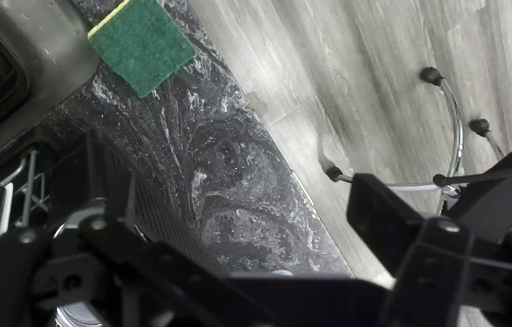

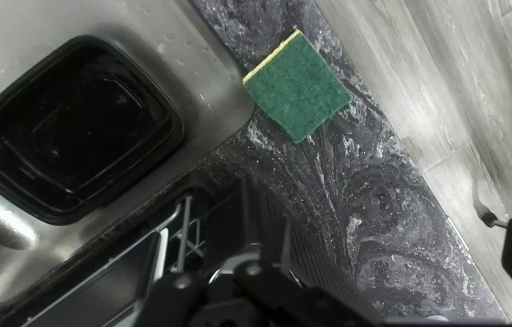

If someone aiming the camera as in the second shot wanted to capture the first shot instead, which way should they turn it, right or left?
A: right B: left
A
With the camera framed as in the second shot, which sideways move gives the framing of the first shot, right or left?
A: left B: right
B
